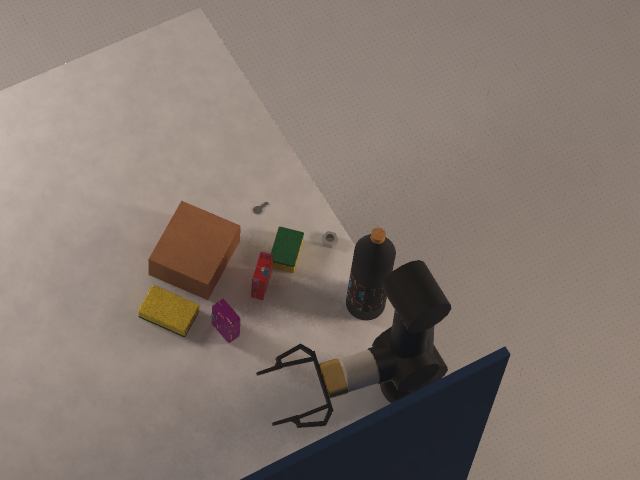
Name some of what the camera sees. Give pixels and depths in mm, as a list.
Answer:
- sponge [168,311]: 4147 mm

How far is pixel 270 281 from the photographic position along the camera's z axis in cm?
423.1

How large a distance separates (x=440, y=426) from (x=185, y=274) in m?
0.668

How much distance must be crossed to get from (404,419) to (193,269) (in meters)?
0.672

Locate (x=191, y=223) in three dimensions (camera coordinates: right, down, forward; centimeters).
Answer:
(-28.3, -3.6, 420.6)

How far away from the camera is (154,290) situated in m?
4.169

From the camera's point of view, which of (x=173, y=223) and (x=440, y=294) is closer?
(x=440, y=294)

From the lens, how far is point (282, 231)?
167.52 inches

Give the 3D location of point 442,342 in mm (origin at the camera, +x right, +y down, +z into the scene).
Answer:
(317, 265, 4944)

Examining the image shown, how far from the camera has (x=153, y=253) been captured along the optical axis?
4163 millimetres

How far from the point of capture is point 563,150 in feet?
17.242

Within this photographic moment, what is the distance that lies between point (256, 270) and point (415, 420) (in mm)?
574

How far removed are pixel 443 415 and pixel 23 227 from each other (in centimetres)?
107.0

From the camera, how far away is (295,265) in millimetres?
4242

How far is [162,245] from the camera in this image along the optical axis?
4.174m

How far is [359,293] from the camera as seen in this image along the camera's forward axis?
4.102 m

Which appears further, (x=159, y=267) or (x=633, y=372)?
(x=633, y=372)
